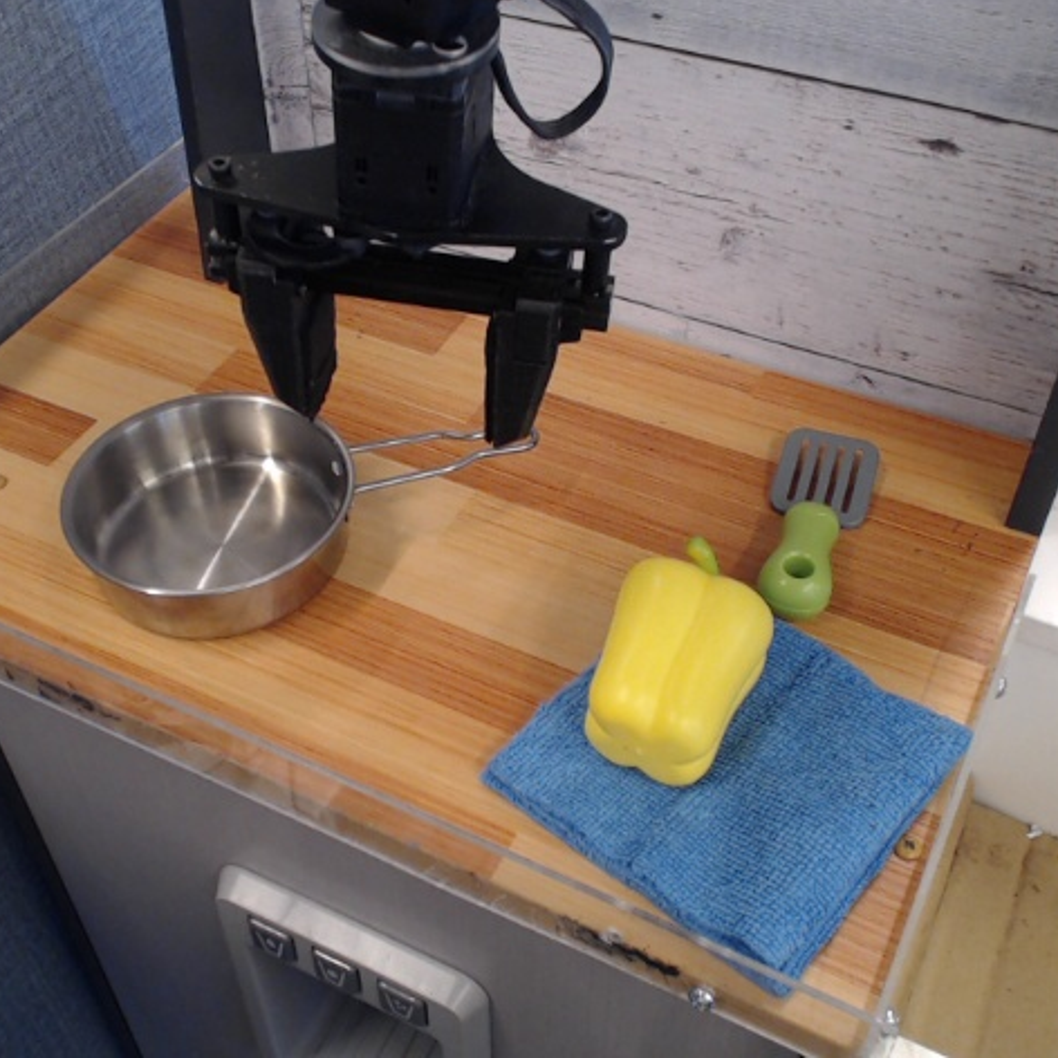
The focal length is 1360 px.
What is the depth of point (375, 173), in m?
0.30
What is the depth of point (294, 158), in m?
0.33
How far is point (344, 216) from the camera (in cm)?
31.4
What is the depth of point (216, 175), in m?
0.32
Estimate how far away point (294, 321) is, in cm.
33.5
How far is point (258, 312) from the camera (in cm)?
33.6
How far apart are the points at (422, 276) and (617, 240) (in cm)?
4.9
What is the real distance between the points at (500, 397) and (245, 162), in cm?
8.4
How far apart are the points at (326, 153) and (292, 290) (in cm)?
3.5
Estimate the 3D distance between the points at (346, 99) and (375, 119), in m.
0.007
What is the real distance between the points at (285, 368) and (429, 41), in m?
0.10
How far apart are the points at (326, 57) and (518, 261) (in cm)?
7.5
